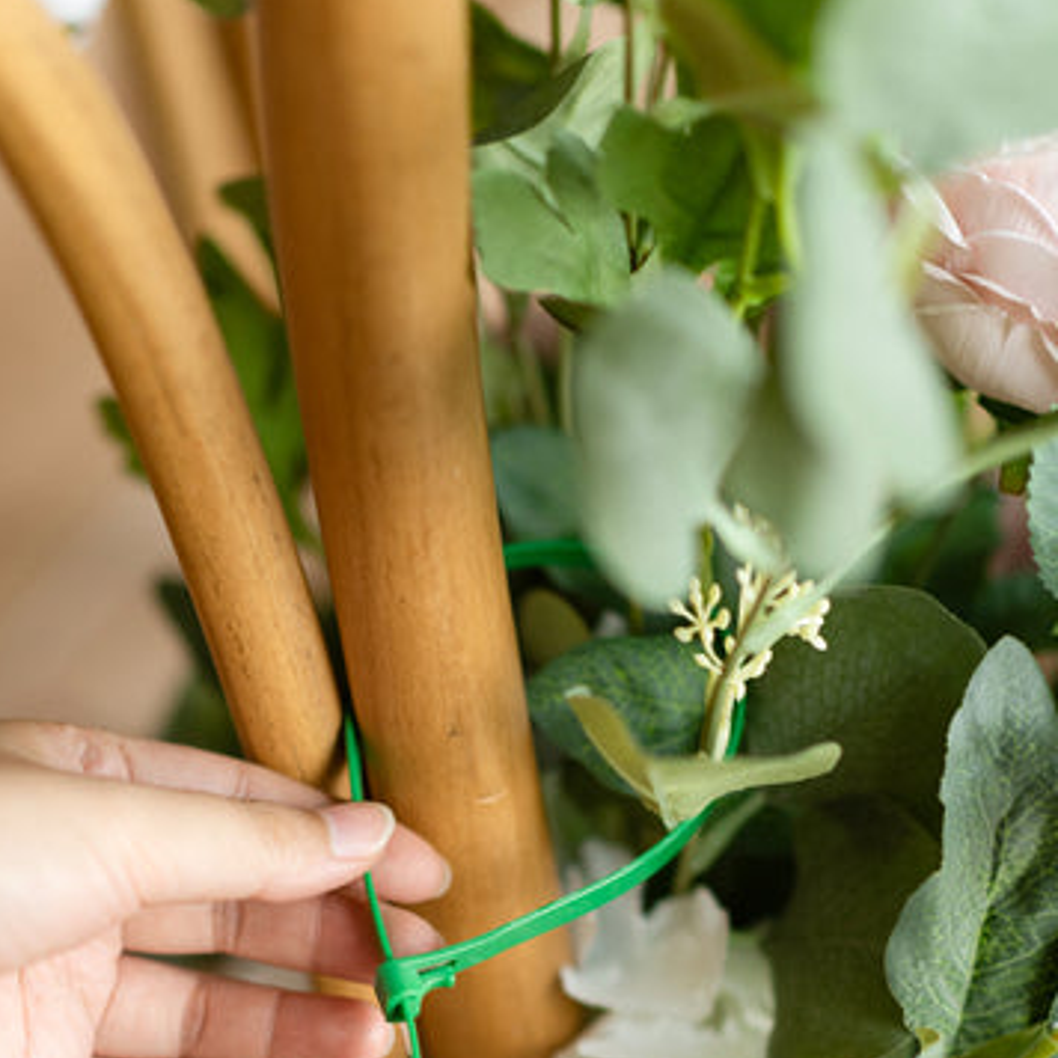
Query: Estimate the physical length of the eucalyptus leaf @ (658,426) from the picture.
Result: around 51 millimeters
Query: Tell me the actual length of the green leaf @ (845,381).
Result: around 58 millimeters
Query: How long would a straight line from the green leaf @ (845,381) to the eucalyptus leaf @ (658,426) be?
Result: around 38 millimeters
Query: Depth reading at the green leaf @ (845,381)?
Result: around 328 millimeters
